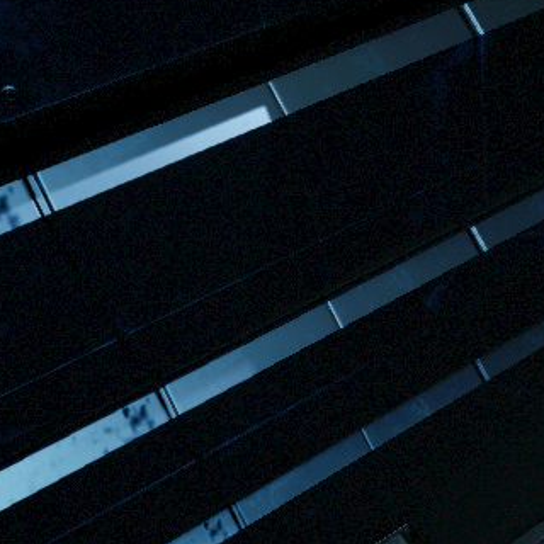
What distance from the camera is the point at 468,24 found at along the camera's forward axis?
1.82 meters

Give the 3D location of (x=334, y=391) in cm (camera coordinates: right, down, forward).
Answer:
(29, 54, 245)

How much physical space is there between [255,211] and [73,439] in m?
1.10

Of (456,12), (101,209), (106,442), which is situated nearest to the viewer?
(101,209)

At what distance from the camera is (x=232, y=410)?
2247 millimetres

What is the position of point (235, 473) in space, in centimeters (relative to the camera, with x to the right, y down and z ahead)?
(-16, 90, 246)

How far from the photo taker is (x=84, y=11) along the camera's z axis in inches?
53.5

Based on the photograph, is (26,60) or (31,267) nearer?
(26,60)

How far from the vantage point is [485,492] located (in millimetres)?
4149

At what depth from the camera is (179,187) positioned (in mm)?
1677

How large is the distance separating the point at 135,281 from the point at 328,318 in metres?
0.85

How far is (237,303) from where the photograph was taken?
198 centimetres

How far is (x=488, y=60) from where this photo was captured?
189 cm

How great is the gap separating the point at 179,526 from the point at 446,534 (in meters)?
2.69

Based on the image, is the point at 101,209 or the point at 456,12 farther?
the point at 456,12

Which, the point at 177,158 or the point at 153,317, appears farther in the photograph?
the point at 153,317

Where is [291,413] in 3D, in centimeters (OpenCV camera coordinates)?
(9, 63, 241)

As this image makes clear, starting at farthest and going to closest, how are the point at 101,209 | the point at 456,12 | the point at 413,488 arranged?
the point at 413,488 → the point at 456,12 → the point at 101,209

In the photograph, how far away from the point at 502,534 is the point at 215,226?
4488mm

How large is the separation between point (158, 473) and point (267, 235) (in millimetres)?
1108

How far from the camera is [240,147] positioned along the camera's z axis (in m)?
1.69

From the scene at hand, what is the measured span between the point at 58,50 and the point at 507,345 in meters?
2.64

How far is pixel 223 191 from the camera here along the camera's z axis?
68.5 inches
